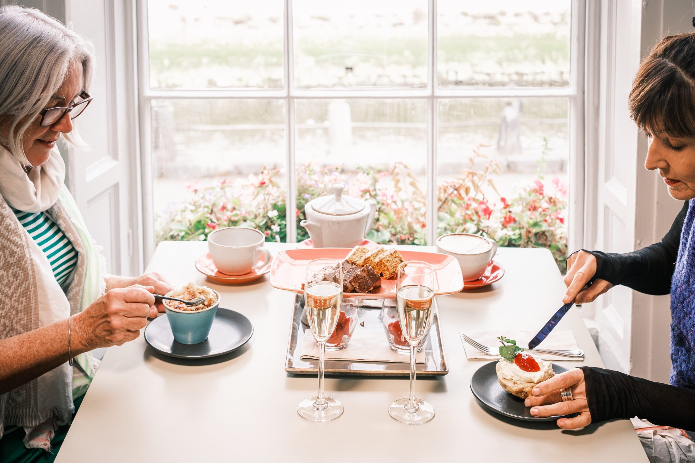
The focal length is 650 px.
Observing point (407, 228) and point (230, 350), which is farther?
point (407, 228)

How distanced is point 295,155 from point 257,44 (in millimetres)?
541

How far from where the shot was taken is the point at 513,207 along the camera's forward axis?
10.1 feet

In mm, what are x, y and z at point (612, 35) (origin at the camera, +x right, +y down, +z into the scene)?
(1105, -818, 2697)

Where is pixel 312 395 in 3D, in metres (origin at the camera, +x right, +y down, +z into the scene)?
(-0.07, 0.32, 1.25)

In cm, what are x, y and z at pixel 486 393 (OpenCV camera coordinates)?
(26, 31, 122)

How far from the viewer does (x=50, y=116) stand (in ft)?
4.84

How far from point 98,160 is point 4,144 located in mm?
1298

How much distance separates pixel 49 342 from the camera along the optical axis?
1331 millimetres

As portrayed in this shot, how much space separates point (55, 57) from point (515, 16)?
2133 mm

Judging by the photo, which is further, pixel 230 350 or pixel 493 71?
pixel 493 71

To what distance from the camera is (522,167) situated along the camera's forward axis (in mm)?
3049

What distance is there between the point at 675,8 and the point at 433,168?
120cm

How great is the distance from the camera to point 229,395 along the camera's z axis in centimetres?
125

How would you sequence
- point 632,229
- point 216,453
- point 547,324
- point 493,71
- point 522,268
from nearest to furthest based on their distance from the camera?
point 216,453
point 547,324
point 522,268
point 632,229
point 493,71

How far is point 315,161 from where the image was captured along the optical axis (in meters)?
3.09

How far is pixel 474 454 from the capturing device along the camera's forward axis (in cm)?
107

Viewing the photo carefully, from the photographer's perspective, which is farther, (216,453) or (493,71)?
(493,71)

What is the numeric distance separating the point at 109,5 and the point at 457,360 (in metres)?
2.23

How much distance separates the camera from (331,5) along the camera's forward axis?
297 cm

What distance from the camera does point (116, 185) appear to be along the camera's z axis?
2910mm

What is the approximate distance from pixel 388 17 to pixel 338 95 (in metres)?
0.42

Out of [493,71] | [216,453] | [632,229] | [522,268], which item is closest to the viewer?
[216,453]
